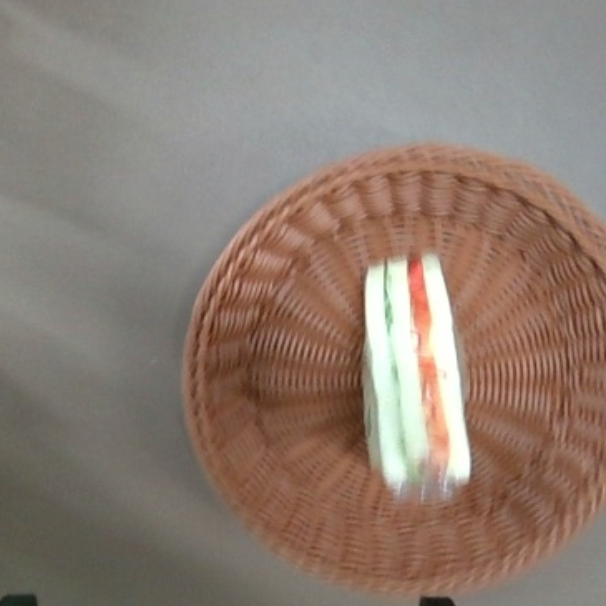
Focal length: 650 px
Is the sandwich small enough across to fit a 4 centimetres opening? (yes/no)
no
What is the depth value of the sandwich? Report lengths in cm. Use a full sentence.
The sandwich appears at a camera distance of 36.5 centimetres.
